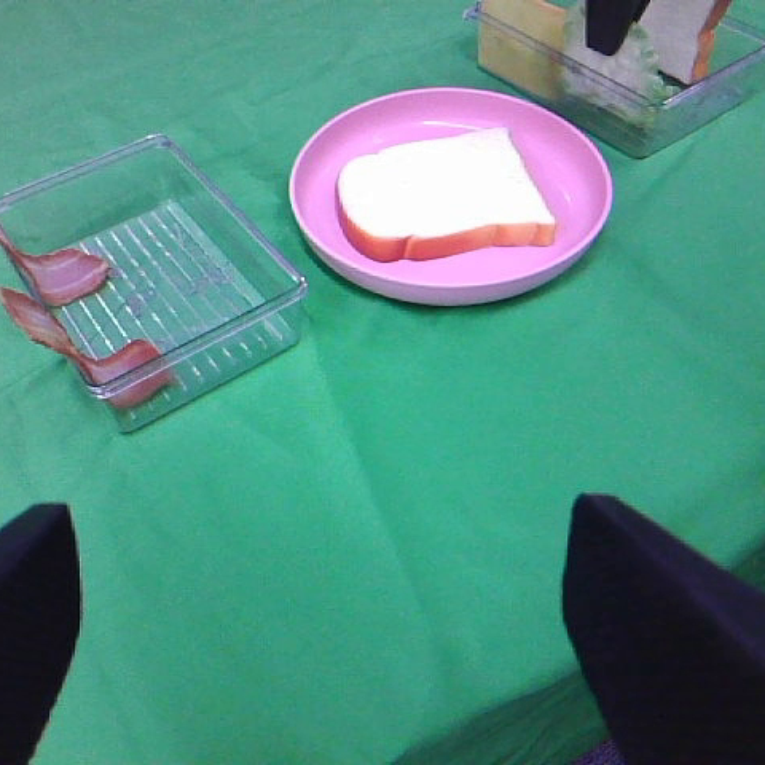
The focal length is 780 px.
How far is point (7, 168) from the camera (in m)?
0.61
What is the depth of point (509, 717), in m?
0.35
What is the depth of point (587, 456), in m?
0.42
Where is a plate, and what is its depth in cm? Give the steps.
Position in the image: (568, 168)
Edge pixels: (290, 196), (611, 196)
Size in pixels = 611 − 290 = 321 px
True size ≈ 20.7 cm
Distance from the camera = focal length × true size ÷ size in pixels = 780 × 20.7 ÷ 321 = 50.3 cm
